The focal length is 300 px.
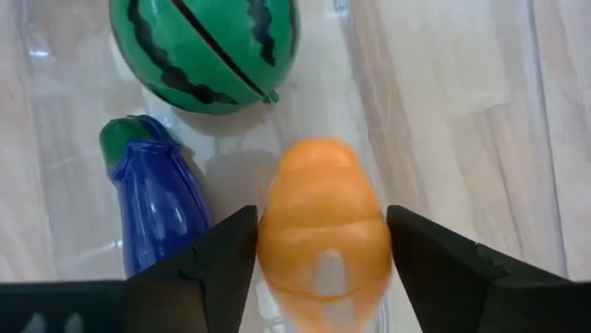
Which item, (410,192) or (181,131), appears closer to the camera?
(181,131)

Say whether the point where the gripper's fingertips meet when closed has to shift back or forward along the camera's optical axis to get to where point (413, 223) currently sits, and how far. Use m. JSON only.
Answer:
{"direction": "back", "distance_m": 0.020}

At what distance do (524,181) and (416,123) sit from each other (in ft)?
0.251

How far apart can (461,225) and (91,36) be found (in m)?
0.207

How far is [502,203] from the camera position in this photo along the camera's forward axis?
171mm

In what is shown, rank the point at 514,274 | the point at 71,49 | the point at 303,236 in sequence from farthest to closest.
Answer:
the point at 71,49
the point at 303,236
the point at 514,274

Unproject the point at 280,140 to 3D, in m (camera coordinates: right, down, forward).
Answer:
(-0.009, -0.014, 0.147)

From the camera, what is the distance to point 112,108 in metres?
0.133

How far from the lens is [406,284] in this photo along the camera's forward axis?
0.305 ft

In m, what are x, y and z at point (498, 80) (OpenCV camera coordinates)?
(0.116, -0.051, 0.172)

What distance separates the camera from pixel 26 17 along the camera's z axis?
12.8 cm

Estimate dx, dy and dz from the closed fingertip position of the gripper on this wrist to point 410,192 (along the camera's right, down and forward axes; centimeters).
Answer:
(5.0, -0.6, 5.1)

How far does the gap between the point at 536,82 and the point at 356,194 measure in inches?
6.29

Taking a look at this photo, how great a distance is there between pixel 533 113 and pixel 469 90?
45 mm

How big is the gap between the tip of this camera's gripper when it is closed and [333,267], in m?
0.021

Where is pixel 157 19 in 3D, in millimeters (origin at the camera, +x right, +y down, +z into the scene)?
(-40, -43, 85)

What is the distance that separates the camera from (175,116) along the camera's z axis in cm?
13.8

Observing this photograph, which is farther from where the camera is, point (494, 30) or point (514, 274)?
point (494, 30)

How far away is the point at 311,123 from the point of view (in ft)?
0.494

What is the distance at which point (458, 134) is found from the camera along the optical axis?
16.6cm

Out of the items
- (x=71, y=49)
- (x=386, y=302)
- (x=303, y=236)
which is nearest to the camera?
(x=303, y=236)

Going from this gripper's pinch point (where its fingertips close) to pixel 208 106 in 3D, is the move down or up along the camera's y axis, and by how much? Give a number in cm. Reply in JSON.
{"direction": "up", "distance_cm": 4.0}

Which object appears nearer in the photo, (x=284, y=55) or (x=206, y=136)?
(x=284, y=55)

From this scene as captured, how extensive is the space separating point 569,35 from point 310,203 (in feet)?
0.679

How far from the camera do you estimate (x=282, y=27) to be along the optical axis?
9.9 centimetres

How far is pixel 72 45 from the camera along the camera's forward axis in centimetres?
13.1

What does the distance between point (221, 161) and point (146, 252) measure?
0.052 m
